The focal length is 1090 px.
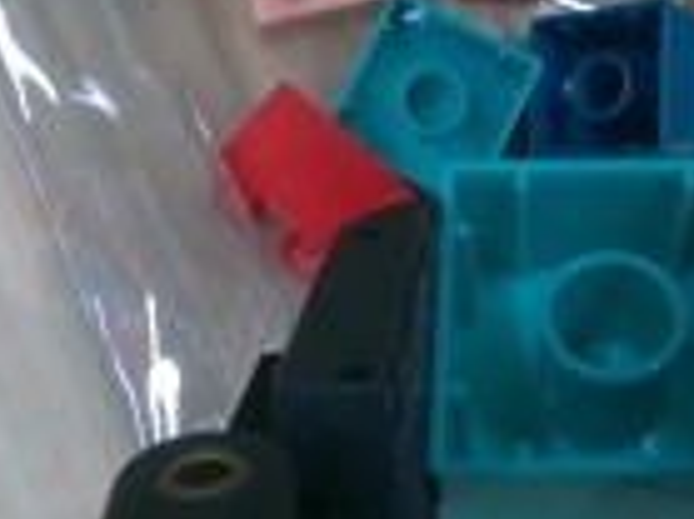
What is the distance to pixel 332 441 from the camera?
71mm

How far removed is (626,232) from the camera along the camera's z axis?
95 mm

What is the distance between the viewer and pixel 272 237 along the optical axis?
225mm

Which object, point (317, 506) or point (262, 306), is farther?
point (262, 306)

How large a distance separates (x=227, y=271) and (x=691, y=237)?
0.462 ft

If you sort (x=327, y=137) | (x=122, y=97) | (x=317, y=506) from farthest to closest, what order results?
(x=122, y=97) > (x=327, y=137) > (x=317, y=506)

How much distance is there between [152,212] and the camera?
0.223 m

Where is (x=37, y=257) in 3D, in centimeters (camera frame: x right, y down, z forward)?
(-5.8, -0.1, 22.1)

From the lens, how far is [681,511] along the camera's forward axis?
86mm

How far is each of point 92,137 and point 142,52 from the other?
0.76 inches

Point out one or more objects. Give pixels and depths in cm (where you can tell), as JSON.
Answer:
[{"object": "teal brick", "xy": [611, 346]}, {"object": "blue brick", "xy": [626, 72], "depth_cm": 20.4}]

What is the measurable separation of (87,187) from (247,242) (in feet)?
0.106

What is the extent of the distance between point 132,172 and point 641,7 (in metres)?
0.105

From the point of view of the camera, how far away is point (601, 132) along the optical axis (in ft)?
0.680

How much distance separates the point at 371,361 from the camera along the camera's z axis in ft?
0.239

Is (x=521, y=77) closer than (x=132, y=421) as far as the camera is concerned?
Yes

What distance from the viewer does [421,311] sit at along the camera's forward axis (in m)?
0.085

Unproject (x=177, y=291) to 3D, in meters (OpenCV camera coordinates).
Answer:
(-0.033, 0.006, 0.224)
